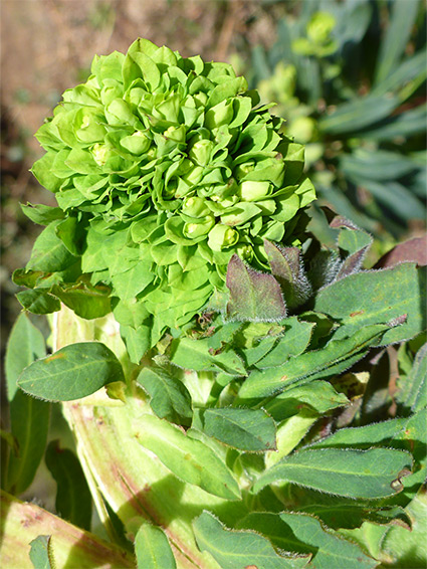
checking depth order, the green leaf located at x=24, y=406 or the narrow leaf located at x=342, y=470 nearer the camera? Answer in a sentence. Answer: Depth-wise, of the green leaf located at x=24, y=406 and the narrow leaf located at x=342, y=470, the nearer is the narrow leaf.
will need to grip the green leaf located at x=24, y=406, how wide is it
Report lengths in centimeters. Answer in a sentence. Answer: Width-wise, the green leaf located at x=24, y=406 comes in at 1.4 cm.
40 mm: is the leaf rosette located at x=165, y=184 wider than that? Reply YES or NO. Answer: YES
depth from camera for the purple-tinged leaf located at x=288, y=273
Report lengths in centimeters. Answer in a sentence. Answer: The purple-tinged leaf located at x=288, y=273 has a depth from the camera of 25.9 cm.
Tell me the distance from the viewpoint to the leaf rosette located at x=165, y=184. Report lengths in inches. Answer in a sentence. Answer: Along the camera's viewing axis, the leaf rosette located at x=165, y=184 is 9.9 in out.
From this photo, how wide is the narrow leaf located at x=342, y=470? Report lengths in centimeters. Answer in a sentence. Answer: In reality, the narrow leaf located at x=342, y=470 is 1.4 cm wide.
